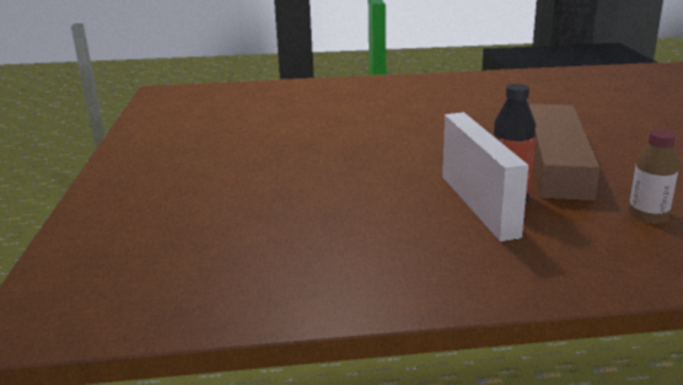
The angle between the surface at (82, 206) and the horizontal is 0°.
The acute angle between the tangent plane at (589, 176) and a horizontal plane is 90°.
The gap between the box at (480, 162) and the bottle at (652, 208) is 16 cm.
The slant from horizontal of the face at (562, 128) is 0°.
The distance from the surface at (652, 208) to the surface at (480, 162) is 23 cm.
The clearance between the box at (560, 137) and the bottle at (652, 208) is 5 cm.
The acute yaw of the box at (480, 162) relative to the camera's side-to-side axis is 77°.
